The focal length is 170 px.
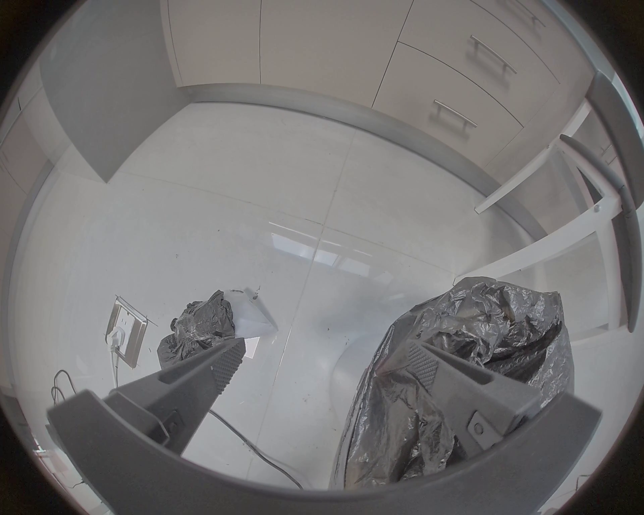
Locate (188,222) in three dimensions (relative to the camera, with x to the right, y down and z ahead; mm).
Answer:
(-300, -79, 325)

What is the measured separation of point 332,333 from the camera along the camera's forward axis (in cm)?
29.9

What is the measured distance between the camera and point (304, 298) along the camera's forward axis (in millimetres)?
314

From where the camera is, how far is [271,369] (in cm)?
26.0

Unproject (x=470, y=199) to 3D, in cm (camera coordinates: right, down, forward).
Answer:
(58.3, -22.7, 52.8)

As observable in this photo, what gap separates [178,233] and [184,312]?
0.191 meters

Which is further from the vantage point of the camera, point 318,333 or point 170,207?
point 170,207

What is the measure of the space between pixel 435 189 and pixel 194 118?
0.935 metres

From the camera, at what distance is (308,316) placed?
0.995 ft

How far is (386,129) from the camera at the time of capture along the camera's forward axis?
0.514 metres

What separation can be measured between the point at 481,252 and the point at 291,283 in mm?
599

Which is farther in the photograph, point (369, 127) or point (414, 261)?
point (369, 127)

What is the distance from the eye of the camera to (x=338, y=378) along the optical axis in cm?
27.1

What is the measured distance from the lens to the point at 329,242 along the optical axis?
36.1cm

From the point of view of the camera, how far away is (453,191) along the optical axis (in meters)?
0.520

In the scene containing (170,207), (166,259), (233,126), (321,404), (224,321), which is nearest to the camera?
(224,321)

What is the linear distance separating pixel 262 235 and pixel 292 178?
175 mm

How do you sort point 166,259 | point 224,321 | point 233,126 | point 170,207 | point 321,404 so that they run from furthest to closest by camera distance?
1. point 233,126
2. point 170,207
3. point 166,259
4. point 321,404
5. point 224,321

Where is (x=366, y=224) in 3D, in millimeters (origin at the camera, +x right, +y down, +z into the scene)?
(104, -76, 394)

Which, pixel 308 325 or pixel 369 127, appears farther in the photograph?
pixel 369 127

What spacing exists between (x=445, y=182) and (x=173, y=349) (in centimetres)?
86.6

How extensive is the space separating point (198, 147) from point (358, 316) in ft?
2.116

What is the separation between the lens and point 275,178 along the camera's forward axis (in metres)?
0.400
